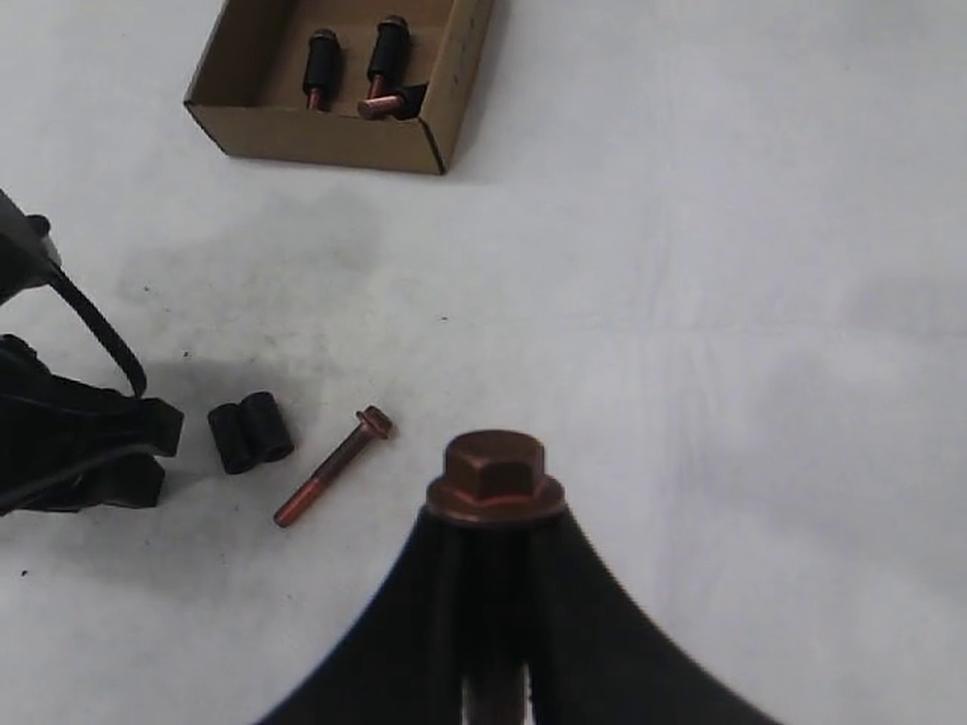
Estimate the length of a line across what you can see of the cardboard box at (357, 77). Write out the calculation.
True size ≈ 16.3 cm
Edges: (199, 64), (471, 88)
Size in pixels = √((471 - 199)² + (88 - 64)²) = 273 px
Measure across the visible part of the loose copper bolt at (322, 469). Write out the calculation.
True size ≈ 7.2 cm
Edges: (276, 511), (384, 414)
Size in pixels = √((384 - 276)² + (511 - 414)²) = 145 px
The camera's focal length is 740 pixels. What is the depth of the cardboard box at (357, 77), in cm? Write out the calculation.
Distance from the camera = focal length × true size / size in pixels = 740 × 16.3 / 273 = 44.2 cm
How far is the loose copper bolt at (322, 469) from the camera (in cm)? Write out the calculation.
Distance from the camera = focal length × true size / size in pixels = 740 × 7.2 / 145 = 36.7 cm
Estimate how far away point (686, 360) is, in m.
0.374
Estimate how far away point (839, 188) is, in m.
0.393
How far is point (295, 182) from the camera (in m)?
0.461
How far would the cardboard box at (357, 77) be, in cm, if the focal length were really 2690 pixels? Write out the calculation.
Distance from the camera = focal length × true size / size in pixels = 2690 × 16.3 / 273 = 160.6 cm
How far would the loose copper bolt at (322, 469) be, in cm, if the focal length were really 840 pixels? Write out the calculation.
Distance from the camera = focal length × true size / size in pixels = 840 × 7.2 / 145 = 41.7 cm
